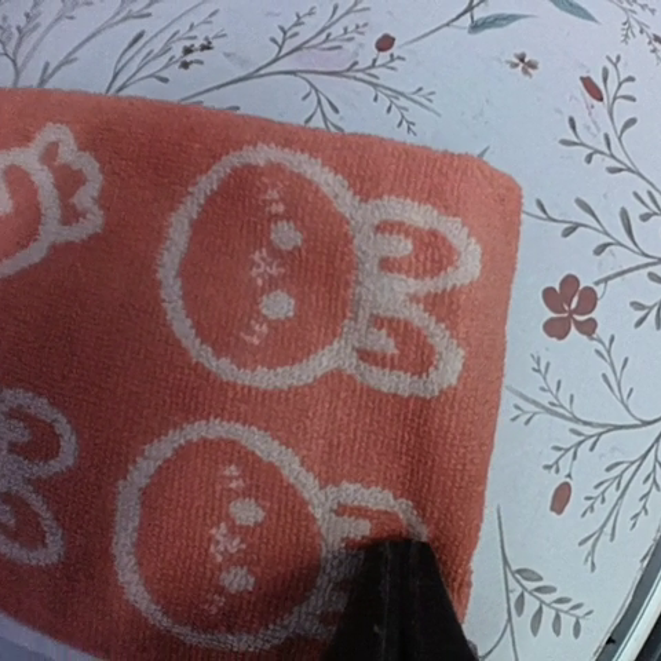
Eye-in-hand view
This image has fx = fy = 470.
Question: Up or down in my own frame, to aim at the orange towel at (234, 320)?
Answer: Up.

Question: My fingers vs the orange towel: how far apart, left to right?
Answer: 3.2 centimetres left.

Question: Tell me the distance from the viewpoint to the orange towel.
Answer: 8.9 centimetres.

